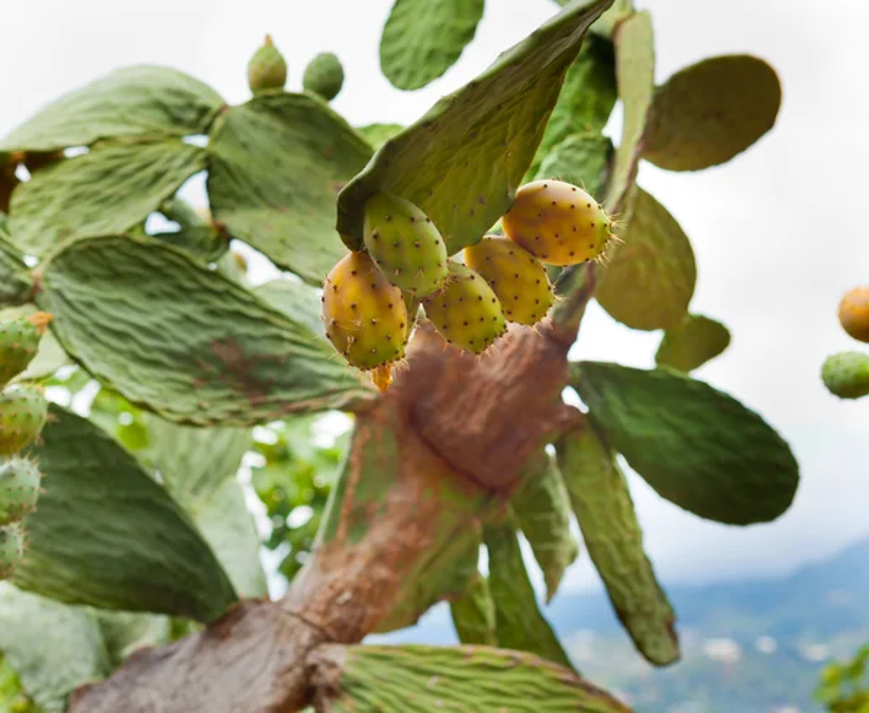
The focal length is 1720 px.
How far does the cluster of cactus fruit at (452, 281) lie from the point of view of this shot? No need to be exact.
Answer: 96 cm
Set the gripper width for the green cactus pad at (187, 338): how wide is it? No need to be exact.
Answer: 12 cm
Can you tell how far the green cactus pad at (187, 338) is from the camera? No need to be exact.
Answer: 140 cm
